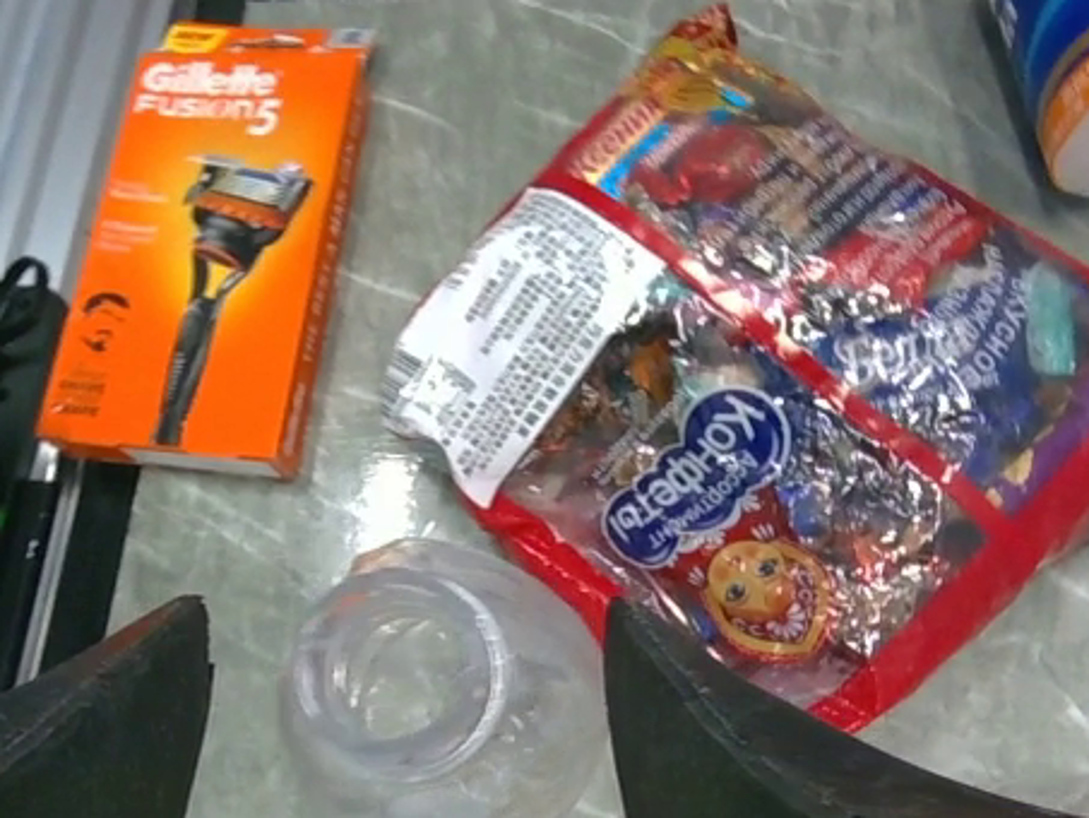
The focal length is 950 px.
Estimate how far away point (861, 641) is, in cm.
27.0
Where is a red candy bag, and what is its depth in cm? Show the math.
Pixel: (804, 463)
Edges: (545, 172), (1018, 588)
Apparent size = sqrt((1018 - 545)^2 + (588 - 172)^2) = 630 px
Actual size ≈ 19.5 cm
Distance from the camera = focal length * actual size / apparent size = 950 * 19.5 / 630 = 29.4 cm
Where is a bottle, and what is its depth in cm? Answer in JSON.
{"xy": [431, 703], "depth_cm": 31.0}
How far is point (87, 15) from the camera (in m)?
0.446
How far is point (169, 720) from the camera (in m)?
0.128
